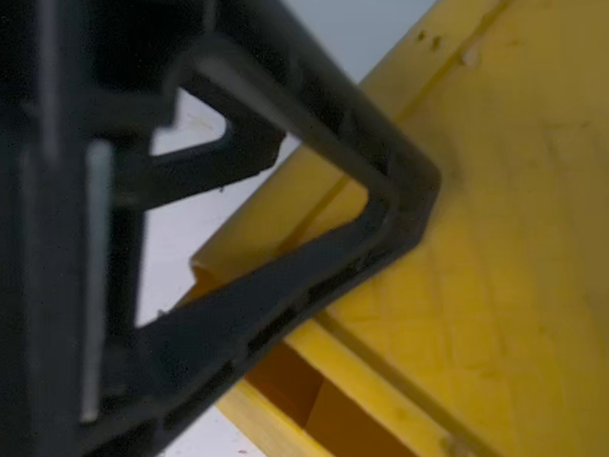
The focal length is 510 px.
How much deeper does point 482,26 sit in the image than point 297,121? Measure in metres. 0.062m
Which lies at a shorter distance from the camera: point 461,451 or point 535,162? point 461,451
How far away from the viewer does point 522,300 sit? Measure in metres. 0.103m
What's the as-the-crow-flies distance from point 297,121 to point 522,300? Measure in metres. 0.060m
